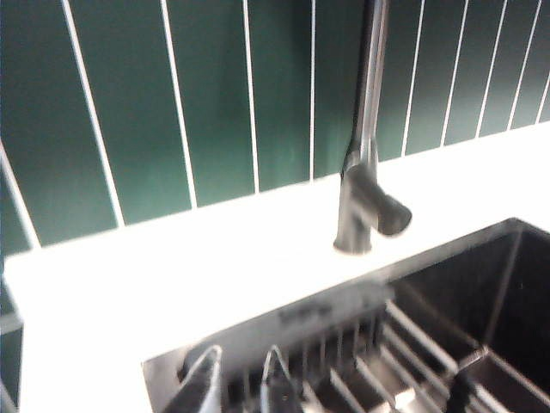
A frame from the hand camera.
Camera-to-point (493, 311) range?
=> 21.6 in
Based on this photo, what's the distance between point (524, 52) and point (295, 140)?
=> 16.1 in
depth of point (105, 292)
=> 16.2 in
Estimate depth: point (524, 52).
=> 23.5 in
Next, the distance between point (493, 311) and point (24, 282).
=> 22.5 in
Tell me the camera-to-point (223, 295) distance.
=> 16.0 in
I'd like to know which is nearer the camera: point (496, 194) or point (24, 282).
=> Point (24, 282)
